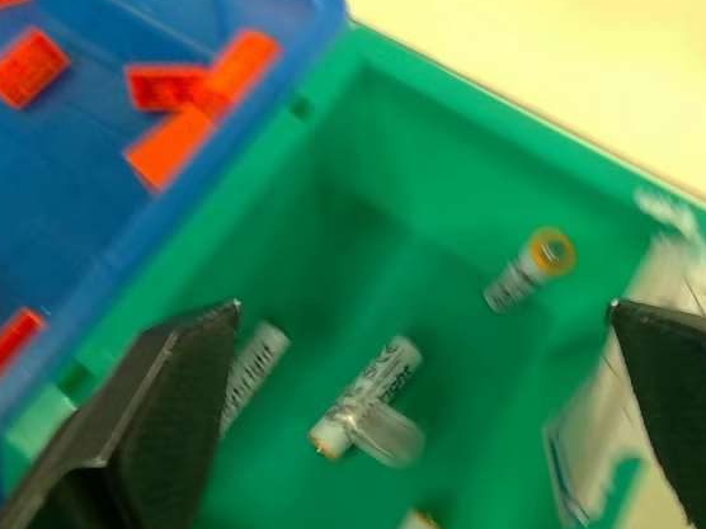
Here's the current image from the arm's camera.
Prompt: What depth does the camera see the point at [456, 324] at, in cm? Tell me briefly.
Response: In this image, the depth of the point at [456, 324] is roughly 22.0 centimeters.

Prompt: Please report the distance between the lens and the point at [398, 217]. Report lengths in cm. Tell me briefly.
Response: The estimated depth of the point at [398, 217] from the camera is 23.2 centimeters.

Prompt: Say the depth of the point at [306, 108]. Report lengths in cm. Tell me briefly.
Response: Seen from the camera, the point at [306, 108] lies at a depth of 15.2 centimeters.

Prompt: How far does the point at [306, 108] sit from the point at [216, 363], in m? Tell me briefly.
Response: The distance separating the point at [216, 363] and the point at [306, 108] is roughly 0.092 meters.

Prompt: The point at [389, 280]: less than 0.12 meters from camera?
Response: No.

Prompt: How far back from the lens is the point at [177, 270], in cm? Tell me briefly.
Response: The point at [177, 270] appears at a camera distance of 13.2 centimeters.

